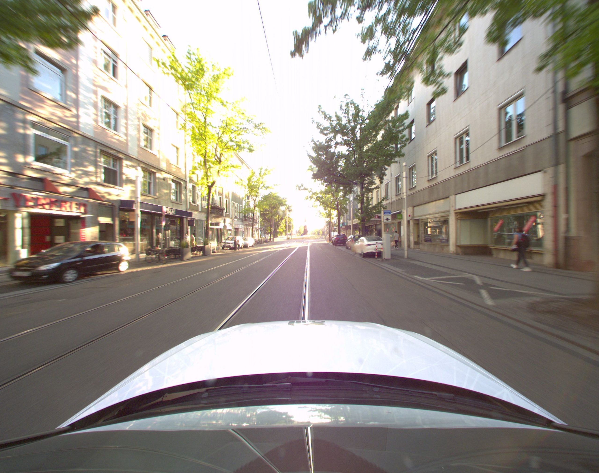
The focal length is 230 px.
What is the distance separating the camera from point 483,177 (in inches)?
463

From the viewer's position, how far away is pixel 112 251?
35.7ft

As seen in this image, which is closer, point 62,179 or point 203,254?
point 62,179

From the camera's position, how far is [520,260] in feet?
28.3

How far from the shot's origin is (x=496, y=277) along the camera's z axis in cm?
759

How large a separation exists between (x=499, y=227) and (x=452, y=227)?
2851 millimetres

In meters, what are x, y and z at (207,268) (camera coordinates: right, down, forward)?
(-4.36, 1.52, 10.79)

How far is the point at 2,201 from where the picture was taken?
10.4 meters

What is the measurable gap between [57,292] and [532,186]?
17.3 metres

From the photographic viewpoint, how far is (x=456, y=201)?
14.0 metres

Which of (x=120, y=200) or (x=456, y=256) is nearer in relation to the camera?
(x=456, y=256)

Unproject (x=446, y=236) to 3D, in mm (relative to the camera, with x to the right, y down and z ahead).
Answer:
(10879, -12, 16512)

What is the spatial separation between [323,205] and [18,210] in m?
32.1

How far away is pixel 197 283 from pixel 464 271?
397 inches

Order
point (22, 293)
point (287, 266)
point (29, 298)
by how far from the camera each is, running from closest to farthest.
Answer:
point (29, 298)
point (22, 293)
point (287, 266)

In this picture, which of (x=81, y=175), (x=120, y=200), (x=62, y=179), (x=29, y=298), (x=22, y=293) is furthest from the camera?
(x=120, y=200)

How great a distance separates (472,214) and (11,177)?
2409cm

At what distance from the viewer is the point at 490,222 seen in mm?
13639

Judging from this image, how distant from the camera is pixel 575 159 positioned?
25.1ft

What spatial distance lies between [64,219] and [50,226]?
974mm

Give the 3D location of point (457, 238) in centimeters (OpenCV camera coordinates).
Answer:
(993, 12, 1403)

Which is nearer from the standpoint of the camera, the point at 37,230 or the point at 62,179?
the point at 62,179

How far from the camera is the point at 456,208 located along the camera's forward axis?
552 inches
